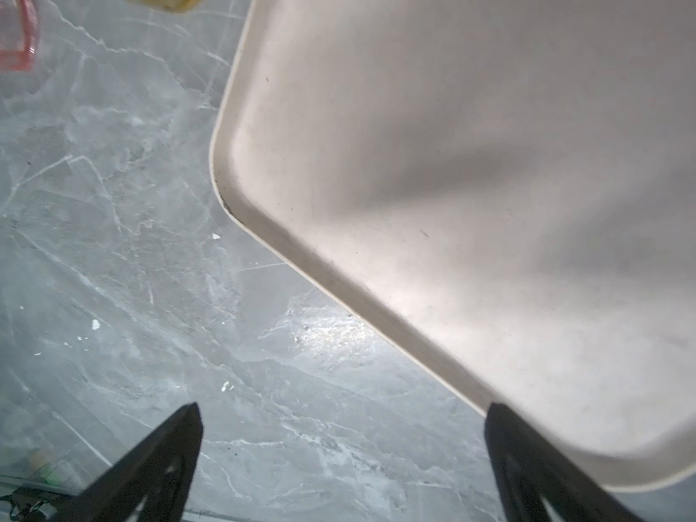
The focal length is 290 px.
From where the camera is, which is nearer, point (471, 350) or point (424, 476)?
point (471, 350)

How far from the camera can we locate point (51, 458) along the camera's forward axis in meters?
0.381

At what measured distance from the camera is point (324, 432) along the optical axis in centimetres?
21.0

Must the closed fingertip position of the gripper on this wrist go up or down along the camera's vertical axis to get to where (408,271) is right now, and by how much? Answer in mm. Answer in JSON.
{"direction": "up", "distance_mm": 43}

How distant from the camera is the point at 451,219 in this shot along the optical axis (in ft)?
0.483

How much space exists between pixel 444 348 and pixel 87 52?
296 mm

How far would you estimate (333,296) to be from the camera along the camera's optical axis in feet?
0.573

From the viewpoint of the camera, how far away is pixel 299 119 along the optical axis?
0.155 m

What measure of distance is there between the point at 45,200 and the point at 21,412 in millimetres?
313

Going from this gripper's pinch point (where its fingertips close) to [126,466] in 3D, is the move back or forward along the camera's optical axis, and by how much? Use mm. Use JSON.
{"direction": "back", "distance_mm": 30}

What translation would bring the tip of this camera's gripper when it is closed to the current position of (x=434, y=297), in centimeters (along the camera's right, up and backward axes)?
(5.0, 2.9, -6.4)

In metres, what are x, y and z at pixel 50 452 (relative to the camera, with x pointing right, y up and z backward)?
(-0.386, -0.231, -0.378)

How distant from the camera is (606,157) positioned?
4.79 inches

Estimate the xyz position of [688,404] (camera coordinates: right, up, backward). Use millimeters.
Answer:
(151, -60, -135)

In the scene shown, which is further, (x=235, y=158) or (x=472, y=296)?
(x=235, y=158)

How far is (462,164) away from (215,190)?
13.9 centimetres

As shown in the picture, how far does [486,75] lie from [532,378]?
13.9cm

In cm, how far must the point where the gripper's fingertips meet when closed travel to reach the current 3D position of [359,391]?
9.9

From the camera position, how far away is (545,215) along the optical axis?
13.4 centimetres

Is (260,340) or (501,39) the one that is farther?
(260,340)

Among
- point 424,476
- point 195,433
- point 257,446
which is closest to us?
point 195,433

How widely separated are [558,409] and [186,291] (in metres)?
0.241

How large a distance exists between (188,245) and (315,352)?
114 millimetres

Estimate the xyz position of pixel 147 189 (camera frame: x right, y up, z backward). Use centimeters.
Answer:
(-14.3, 4.8, -20.4)

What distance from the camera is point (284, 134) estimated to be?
16.0 centimetres

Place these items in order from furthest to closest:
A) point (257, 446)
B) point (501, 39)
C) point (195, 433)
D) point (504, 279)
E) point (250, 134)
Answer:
point (257, 446)
point (250, 134)
point (504, 279)
point (501, 39)
point (195, 433)

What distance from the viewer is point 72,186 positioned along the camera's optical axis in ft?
0.755
